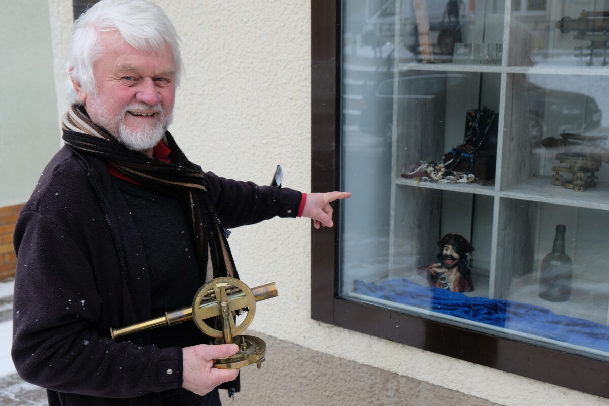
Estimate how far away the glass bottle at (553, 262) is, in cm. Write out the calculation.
Edges: (559, 224), (554, 302)
Actual span ~ 23.8 cm
Span in pixels = sqrt((559 - 554)**2 + (302 - 224)**2) = 78 px
Focal length ~ 760 px
Depth = focal length * actual span / span in pixels = 760 * 23.8 / 78 = 231.9 cm
